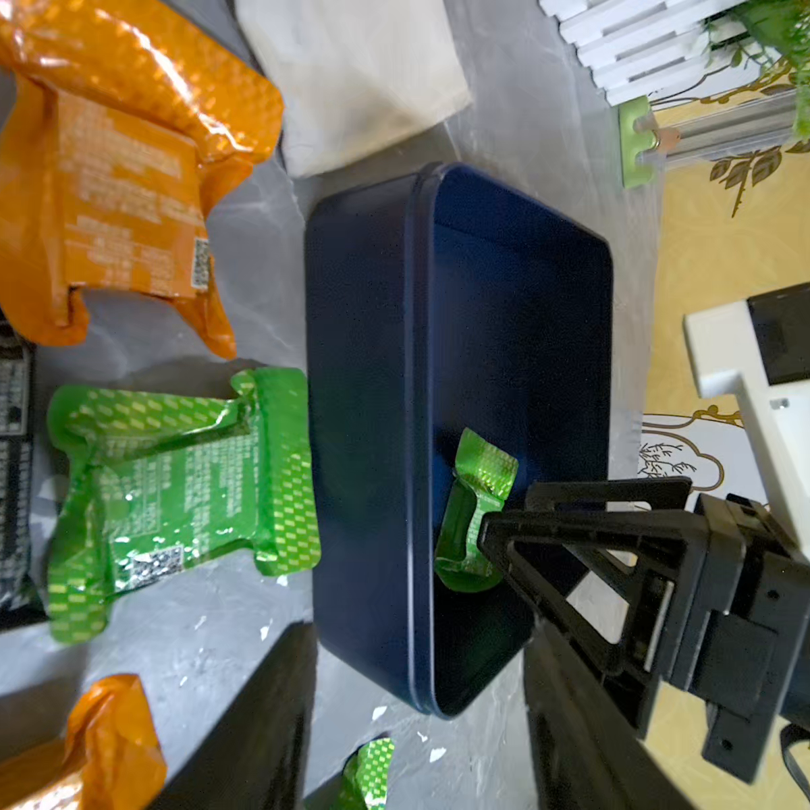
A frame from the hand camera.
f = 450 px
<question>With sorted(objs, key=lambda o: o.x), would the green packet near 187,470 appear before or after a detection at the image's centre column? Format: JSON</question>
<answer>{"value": "before"}</answer>
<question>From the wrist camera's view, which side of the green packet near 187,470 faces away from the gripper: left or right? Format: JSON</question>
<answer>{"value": "left"}</answer>
